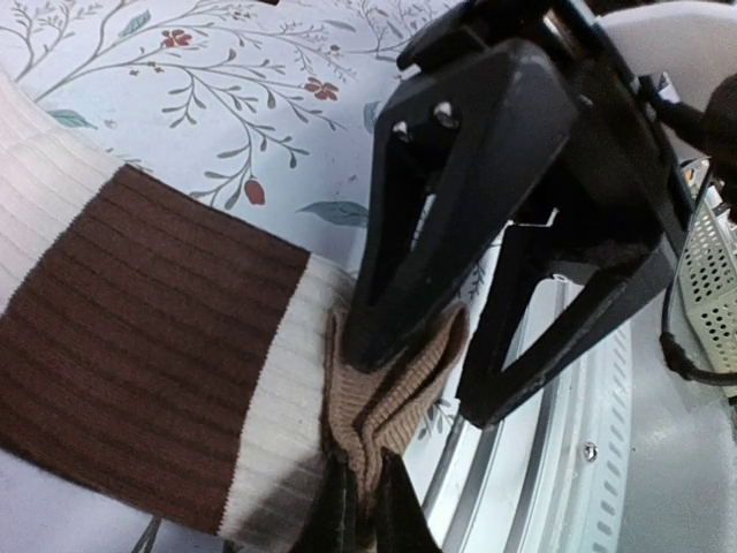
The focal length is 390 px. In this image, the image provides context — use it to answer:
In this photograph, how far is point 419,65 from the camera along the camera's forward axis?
0.11m

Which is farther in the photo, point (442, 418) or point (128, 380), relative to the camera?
point (442, 418)

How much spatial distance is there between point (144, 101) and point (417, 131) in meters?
0.10

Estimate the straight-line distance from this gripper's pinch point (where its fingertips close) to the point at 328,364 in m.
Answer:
0.03

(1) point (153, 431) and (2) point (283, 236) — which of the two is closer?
(1) point (153, 431)

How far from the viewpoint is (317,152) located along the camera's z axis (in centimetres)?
15.1

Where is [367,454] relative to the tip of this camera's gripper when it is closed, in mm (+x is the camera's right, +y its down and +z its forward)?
(0, -9, -8)

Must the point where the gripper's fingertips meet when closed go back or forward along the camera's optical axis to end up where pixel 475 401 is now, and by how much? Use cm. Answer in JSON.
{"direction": "forward", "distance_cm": 1.9}

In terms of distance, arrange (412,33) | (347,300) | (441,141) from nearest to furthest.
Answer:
(441,141), (347,300), (412,33)

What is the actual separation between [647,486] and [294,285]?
0.787 ft

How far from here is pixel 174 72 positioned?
13.1 cm

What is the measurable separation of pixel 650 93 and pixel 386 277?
0.09m

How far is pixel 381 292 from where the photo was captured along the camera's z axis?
0.10m

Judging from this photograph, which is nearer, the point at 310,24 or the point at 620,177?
the point at 620,177

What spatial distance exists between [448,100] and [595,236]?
0.07 meters

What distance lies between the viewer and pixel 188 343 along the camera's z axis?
8.9 cm

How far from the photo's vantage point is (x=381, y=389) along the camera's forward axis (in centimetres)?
10.0

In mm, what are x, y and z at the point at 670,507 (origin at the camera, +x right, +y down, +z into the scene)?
(212, 163, 180)

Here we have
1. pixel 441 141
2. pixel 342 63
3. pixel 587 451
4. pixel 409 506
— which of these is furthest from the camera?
pixel 342 63

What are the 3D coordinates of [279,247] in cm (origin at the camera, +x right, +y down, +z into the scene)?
(-2.6, -0.7, 11.7)

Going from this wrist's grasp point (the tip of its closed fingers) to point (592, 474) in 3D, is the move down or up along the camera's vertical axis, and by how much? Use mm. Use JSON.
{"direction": "down", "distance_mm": 45}

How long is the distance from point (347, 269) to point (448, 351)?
0.142ft

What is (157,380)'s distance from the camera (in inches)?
3.15

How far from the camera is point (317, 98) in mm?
167

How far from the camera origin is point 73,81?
0.10m

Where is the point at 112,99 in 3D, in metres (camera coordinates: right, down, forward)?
(-0.090, -0.061, 0.111)

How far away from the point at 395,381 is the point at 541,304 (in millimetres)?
120
